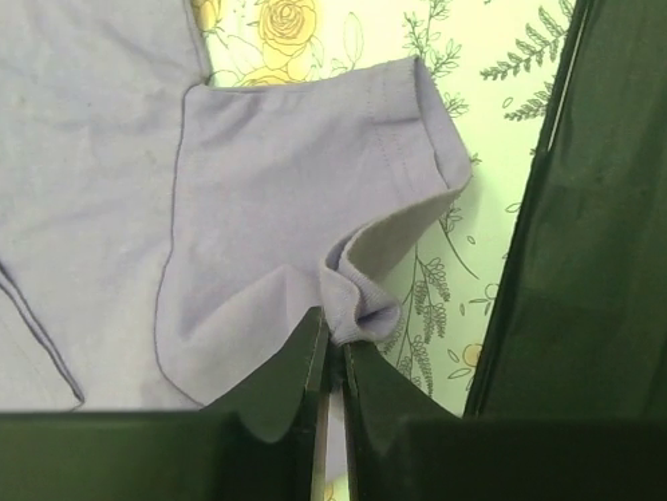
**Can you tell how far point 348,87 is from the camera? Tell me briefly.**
Around 8.7 inches.

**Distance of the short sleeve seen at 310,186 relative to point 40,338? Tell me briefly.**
Approximately 6.4 inches.

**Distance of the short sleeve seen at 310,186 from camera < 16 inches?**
yes

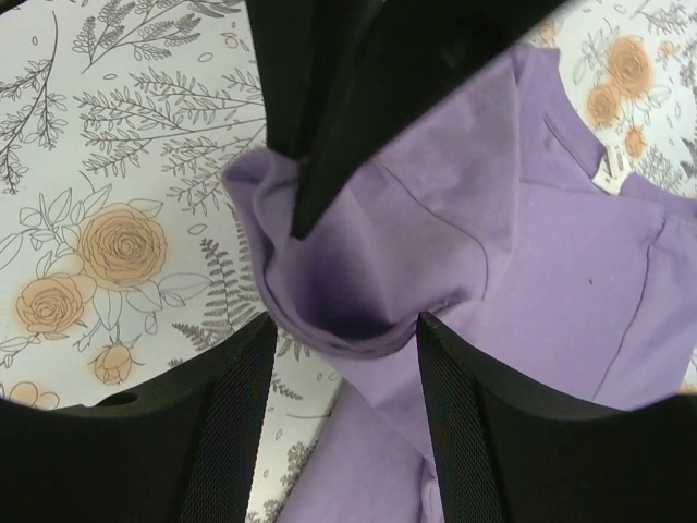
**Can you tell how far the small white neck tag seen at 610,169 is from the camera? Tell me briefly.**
Around 12.1 inches.

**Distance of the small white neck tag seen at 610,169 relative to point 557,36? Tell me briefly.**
Approximately 4.0 inches.

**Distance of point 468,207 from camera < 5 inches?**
no

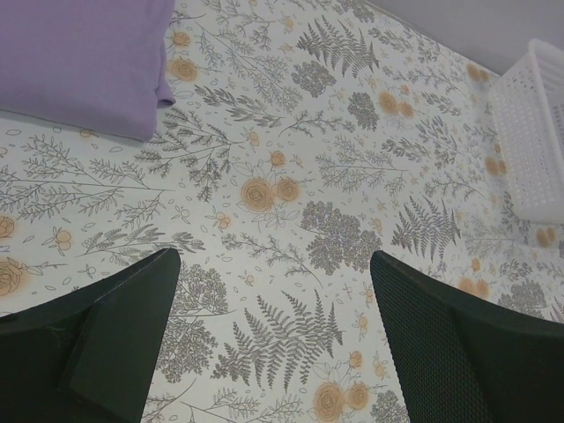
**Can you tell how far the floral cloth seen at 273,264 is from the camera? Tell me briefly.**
Around 14.8 inches.

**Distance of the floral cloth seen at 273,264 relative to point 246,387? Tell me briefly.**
Approximately 4.9 inches.

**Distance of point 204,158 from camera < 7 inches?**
no

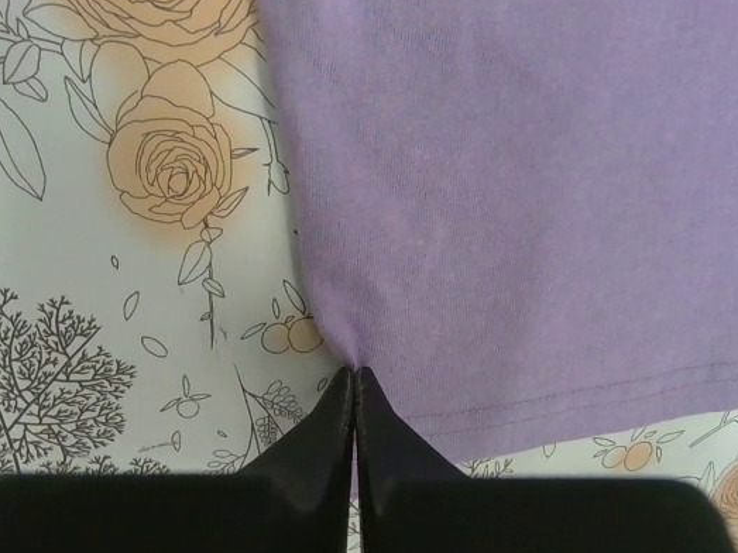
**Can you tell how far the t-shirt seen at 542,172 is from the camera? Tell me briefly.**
Around 5.5 inches.

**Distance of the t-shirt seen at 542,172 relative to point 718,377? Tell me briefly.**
Approximately 4.0 inches.

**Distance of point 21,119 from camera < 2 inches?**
no

